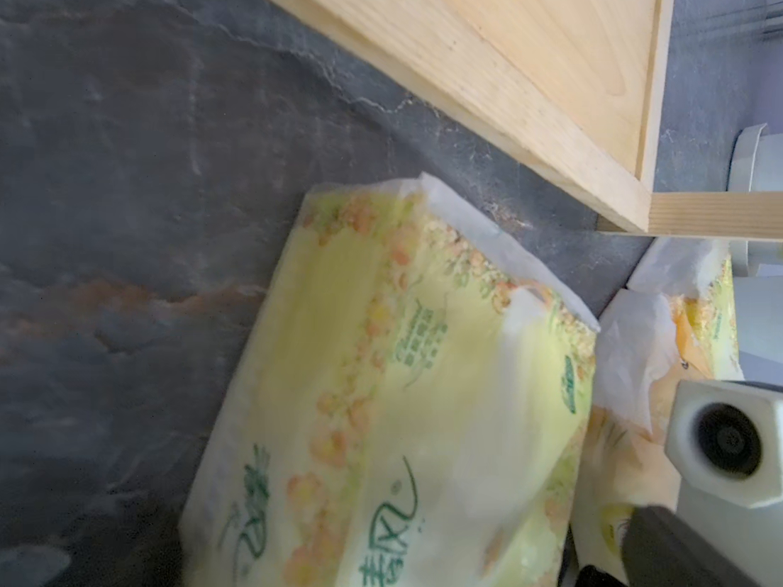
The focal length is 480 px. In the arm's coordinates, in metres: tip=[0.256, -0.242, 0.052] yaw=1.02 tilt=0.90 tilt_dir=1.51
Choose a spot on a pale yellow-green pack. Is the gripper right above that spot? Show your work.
Pale yellow-green pack: at (390, 468)
Spot straight below the gripper: (281, 466)
Gap right in the image: about -0.007 m, after correcting for the viewing angle (in raw pixels, the point is right of the landing spot)
Gap up in the image: about 0.017 m
Image right, in the arm's axes = (cos(yaw), sin(yaw)) = (cos(1.02), sin(1.02)) = (0.523, 0.852)
Image up, in the arm's axes = (-sin(yaw), cos(yaw)) = (-0.852, 0.523)
Move = gap right * image right + gap up * image up = -0.007 * (0.523, 0.852) + 0.017 * (-0.852, 0.523) = (-0.018, 0.003) m
Goal = tip + move = (0.256, -0.242) + (-0.018, 0.003) = (0.238, -0.239) m
Length of the move = sqrt((-0.018)^2 + 0.003^2) = 0.018 m
Lined up (within 0.02 m)? 0.018 < 0.02, so yes
